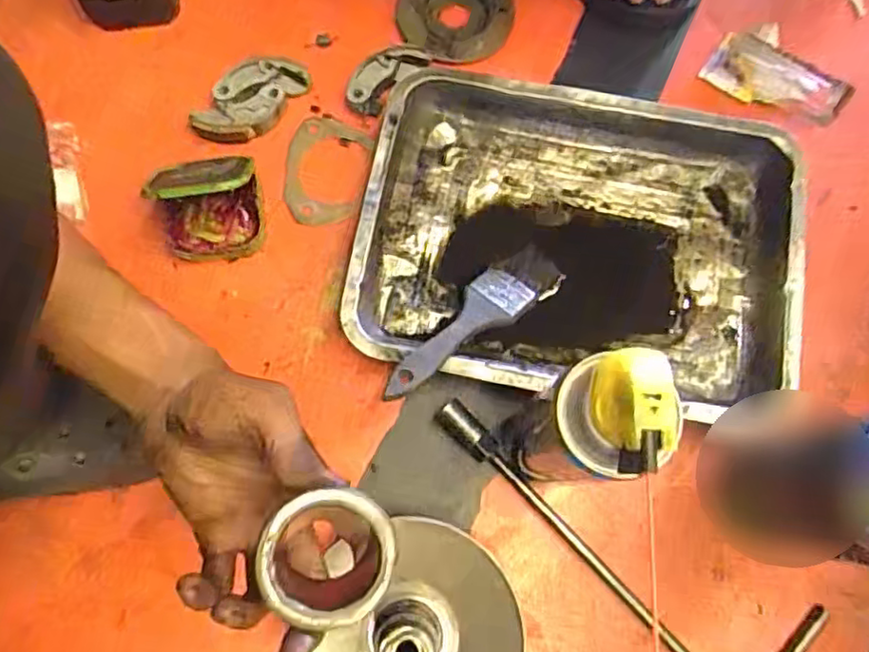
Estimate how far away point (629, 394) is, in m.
0.275
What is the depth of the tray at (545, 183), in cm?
53.0
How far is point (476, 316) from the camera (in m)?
0.490
